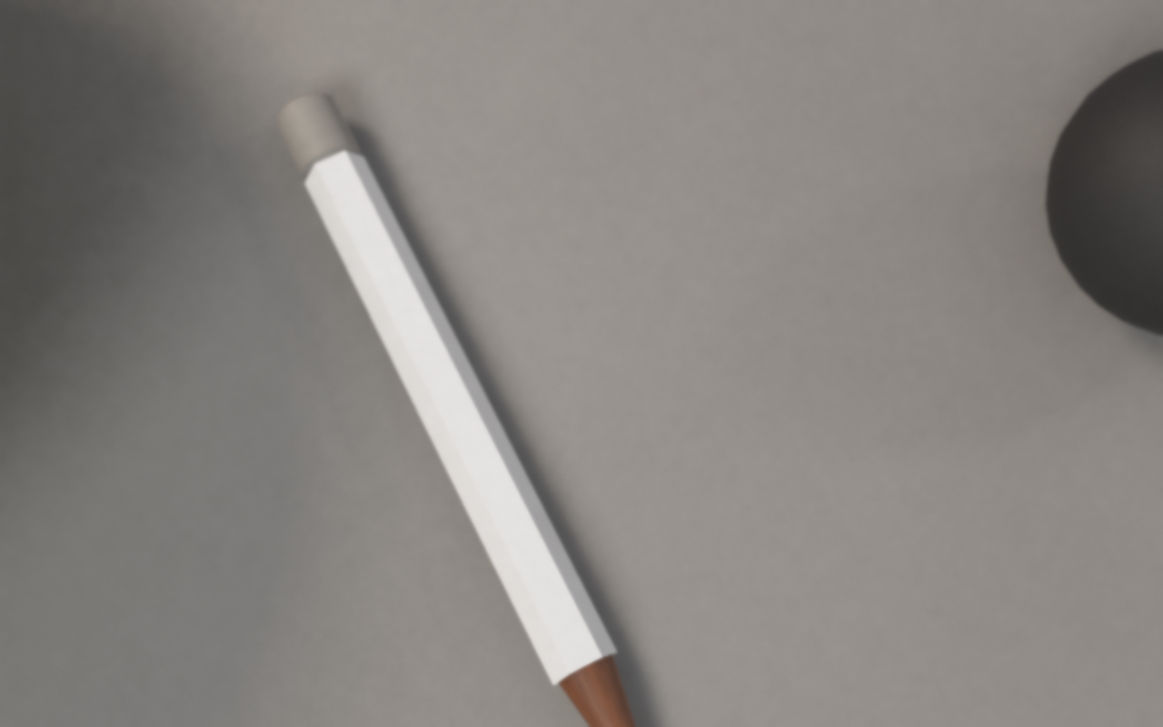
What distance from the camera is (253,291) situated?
0.229 metres

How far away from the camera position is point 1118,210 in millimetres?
199

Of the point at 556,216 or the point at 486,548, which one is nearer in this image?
the point at 486,548

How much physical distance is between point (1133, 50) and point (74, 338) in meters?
0.178

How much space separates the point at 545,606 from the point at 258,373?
59 mm

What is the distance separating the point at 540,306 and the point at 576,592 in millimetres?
47

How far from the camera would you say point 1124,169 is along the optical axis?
198 millimetres

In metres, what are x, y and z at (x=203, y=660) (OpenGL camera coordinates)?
(-0.054, -0.043, -0.211)

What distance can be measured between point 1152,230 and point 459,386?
0.099 m

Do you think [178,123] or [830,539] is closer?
[830,539]

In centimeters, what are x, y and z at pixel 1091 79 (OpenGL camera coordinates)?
(8.4, 4.7, -24.1)

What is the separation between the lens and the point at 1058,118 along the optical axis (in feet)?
0.784

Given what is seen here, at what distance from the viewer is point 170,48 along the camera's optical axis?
24.2cm

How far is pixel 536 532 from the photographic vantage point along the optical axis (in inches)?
8.17

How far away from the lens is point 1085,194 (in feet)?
0.666

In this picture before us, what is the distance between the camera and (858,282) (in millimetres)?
230

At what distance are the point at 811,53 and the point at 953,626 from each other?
0.315 ft

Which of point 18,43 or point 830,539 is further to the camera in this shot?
point 18,43

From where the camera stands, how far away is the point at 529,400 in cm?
22.3

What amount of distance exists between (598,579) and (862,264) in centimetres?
6.5

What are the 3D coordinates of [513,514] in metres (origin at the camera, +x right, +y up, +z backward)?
(-0.010, -0.022, -0.208)
